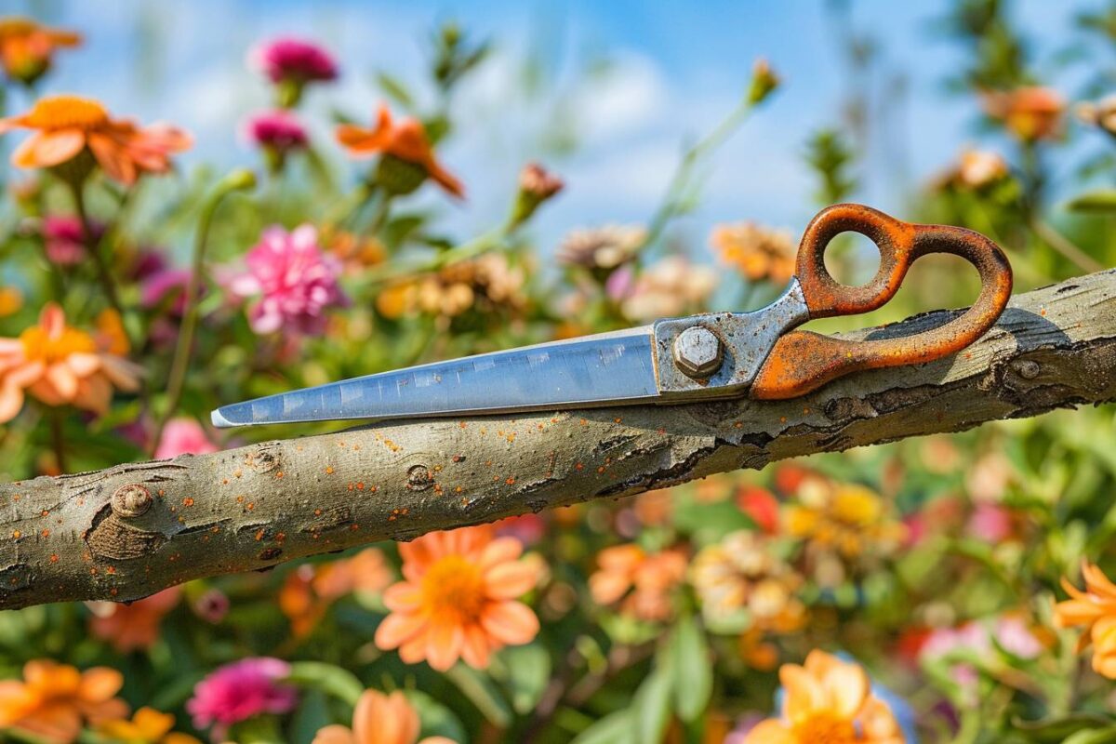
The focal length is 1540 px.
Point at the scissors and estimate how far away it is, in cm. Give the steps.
Position in the image: (681, 344)
Opposite edges: (218, 421), (1010, 277)
Size in pixels = √((1010 − 218)² + (421 − 277)²) = 805 px
Physical size ≈ 21.5 cm
Depth = focal length × physical size ÷ size in pixels = 1540 × 21.5 ÷ 805 = 41.1 cm
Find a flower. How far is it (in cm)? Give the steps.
Position in the image: (458, 599)
Opposite edges: (376, 643), (536, 564)
Size in pixels = √((536 − 376)² + (643 − 564)²) = 178 px
Physical size ≈ 5.9 cm
Depth = focal length × physical size ÷ size in pixels = 1540 × 5.9 ÷ 178 = 51.0 cm
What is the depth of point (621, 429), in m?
0.410
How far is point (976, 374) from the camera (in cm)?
40.8
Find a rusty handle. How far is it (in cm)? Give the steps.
Position in the image: (836, 298)
Opposite edges: (751, 387), (994, 245)
Size in pixels = √((994 − 751)² + (387 − 245)²) = 281 px
Physical size ≈ 7.5 cm
Depth = focal length × physical size ÷ size in pixels = 1540 × 7.5 ÷ 281 = 41.1 cm
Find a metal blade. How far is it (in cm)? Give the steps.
Position in the image: (476, 382)
Opposite edges: (212, 416), (654, 363)
Size in pixels = √((654 − 212)² + (416 − 363)²) = 445 px
Physical size ≈ 11.9 cm
Depth = focal length × physical size ÷ size in pixels = 1540 × 11.9 ÷ 445 = 41.2 cm
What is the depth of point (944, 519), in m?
0.834
